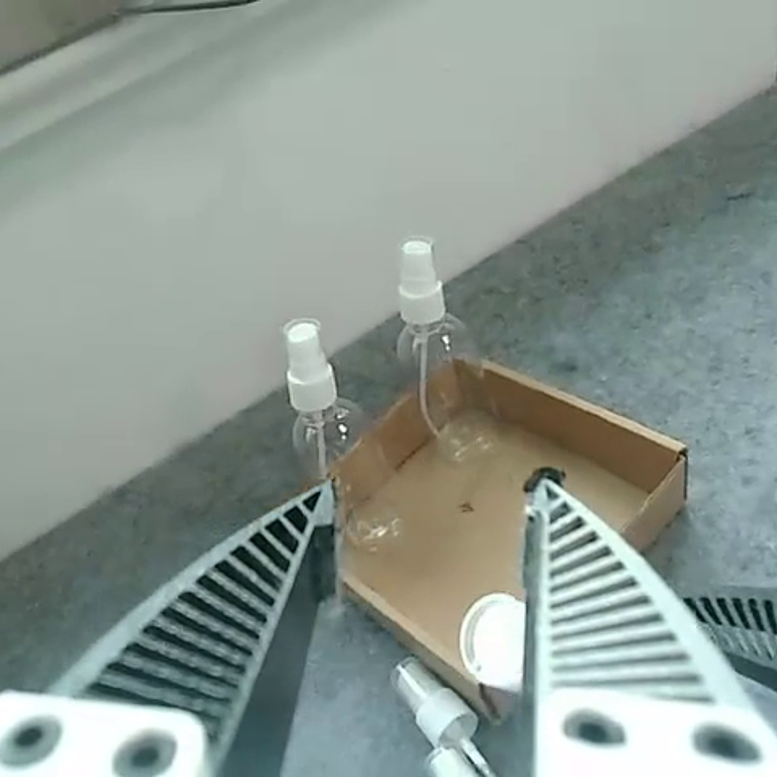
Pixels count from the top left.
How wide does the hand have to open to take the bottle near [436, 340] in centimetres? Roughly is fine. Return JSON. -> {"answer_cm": 4}
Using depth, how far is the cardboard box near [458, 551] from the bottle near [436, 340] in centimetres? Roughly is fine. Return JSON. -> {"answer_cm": 11}
